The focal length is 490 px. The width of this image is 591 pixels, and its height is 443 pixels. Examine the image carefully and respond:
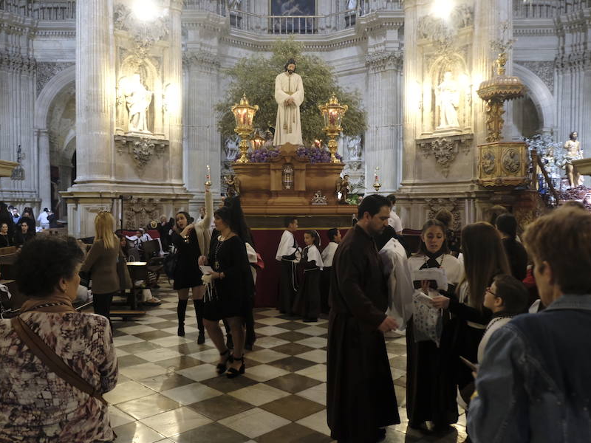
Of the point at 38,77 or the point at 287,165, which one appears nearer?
the point at 287,165

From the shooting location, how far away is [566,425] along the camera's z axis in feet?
4.13

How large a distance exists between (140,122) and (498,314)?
12.8 m

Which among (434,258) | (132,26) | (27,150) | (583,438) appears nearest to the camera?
(583,438)

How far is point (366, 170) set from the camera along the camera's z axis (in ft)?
70.0

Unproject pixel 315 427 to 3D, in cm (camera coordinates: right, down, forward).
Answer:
(16, 159, 383)

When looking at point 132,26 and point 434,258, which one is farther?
point 132,26

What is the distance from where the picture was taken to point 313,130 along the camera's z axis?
18.1 metres

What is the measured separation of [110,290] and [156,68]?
9996 mm

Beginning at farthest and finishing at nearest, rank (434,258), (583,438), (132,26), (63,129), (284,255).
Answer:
(63,129) → (132,26) → (284,255) → (434,258) → (583,438)

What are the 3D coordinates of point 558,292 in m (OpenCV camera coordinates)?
(0.71, 0.19, 1.36)

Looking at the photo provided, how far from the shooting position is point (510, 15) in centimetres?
1384

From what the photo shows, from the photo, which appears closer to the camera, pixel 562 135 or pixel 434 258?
pixel 434 258

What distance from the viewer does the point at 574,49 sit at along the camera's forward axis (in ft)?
67.2

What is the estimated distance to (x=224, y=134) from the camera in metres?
19.9

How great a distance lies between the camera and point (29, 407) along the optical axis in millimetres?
1861

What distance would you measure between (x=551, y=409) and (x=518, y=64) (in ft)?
75.8

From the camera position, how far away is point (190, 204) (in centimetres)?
1943

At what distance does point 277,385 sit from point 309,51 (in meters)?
21.3

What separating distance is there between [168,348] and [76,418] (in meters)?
4.15

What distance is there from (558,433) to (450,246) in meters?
5.37

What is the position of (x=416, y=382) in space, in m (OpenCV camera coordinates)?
(0.88, 1.18, 3.63)

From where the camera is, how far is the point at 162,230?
40.8 feet
